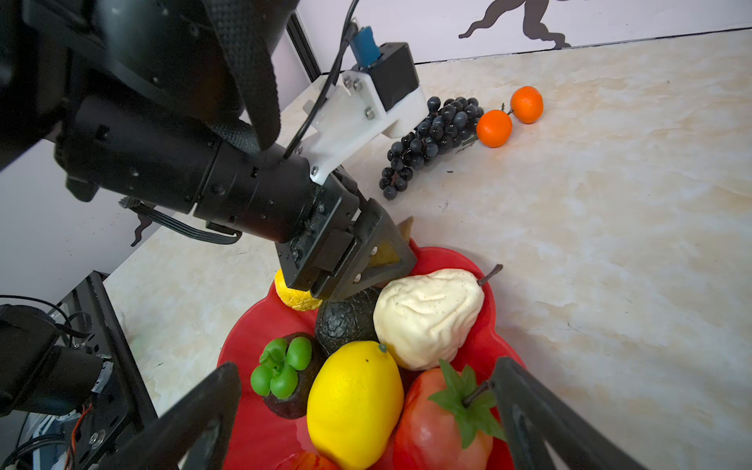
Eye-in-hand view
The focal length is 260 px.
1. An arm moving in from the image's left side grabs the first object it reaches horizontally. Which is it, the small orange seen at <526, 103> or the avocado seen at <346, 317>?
the avocado
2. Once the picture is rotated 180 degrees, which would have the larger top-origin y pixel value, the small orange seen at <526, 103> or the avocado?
the small orange
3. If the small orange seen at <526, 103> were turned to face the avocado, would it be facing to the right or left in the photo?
left
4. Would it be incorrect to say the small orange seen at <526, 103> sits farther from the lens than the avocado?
no
